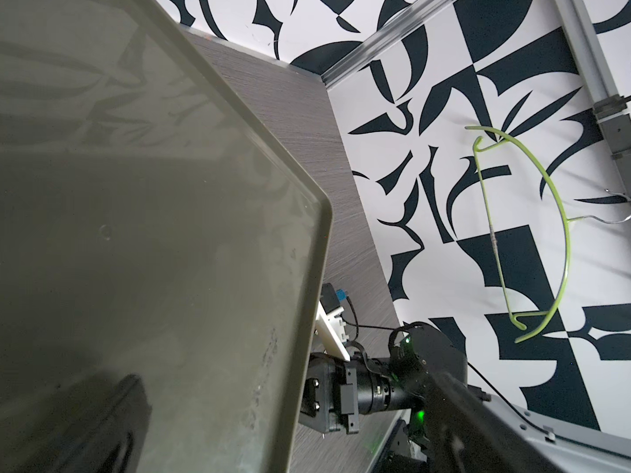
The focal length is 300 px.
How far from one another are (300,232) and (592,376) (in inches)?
29.78

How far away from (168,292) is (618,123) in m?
0.718

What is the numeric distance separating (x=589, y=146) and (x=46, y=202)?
0.770 m

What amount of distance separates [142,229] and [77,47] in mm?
69

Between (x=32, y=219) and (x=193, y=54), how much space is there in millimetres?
104

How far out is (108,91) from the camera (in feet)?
0.347

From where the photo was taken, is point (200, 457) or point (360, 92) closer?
point (200, 457)

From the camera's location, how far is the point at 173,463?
0.100 meters

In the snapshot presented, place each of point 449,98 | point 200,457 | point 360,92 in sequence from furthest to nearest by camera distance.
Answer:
point 360,92
point 449,98
point 200,457

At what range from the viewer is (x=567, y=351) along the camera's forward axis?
0.663 metres

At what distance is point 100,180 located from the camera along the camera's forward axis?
0.321 feet

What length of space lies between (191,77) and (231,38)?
0.487 m

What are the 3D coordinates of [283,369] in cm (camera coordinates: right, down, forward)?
(-1.7, 6.2, 15.0)

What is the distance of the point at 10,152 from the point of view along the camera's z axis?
0.078m

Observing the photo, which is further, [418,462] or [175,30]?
[418,462]

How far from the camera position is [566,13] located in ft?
1.792

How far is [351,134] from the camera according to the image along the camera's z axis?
0.816m

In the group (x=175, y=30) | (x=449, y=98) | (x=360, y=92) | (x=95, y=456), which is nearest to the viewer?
(x=95, y=456)

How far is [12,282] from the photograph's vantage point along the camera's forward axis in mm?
74

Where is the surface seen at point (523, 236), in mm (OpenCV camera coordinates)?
(419, -1, 661)

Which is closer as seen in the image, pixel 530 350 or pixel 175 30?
pixel 175 30

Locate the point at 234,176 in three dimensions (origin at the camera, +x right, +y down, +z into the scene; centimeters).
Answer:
(-4.3, -3.0, 15.0)

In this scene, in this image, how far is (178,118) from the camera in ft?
0.425
